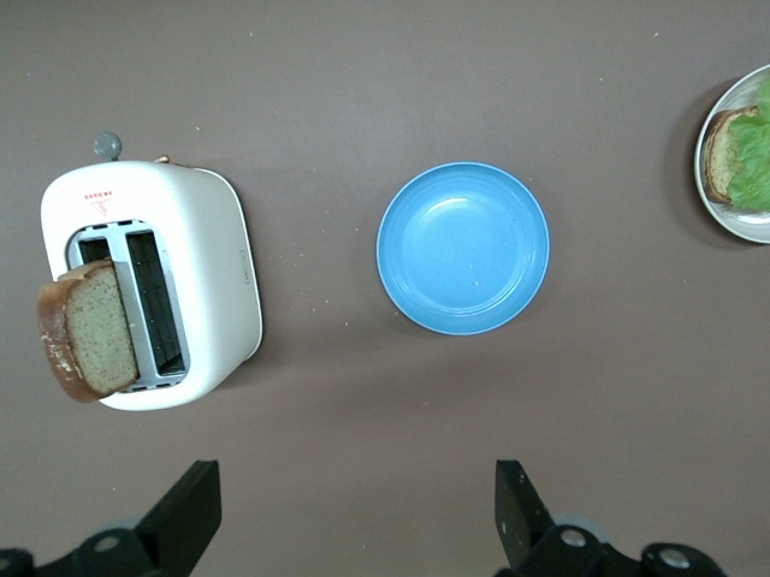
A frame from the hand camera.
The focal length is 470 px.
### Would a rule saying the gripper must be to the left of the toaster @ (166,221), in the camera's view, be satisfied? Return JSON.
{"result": "no"}

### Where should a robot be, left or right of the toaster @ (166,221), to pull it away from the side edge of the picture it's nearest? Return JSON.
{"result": "right"}

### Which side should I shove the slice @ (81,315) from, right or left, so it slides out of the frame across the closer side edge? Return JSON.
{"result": "right"}

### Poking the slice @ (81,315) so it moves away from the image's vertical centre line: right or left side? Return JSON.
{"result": "right"}

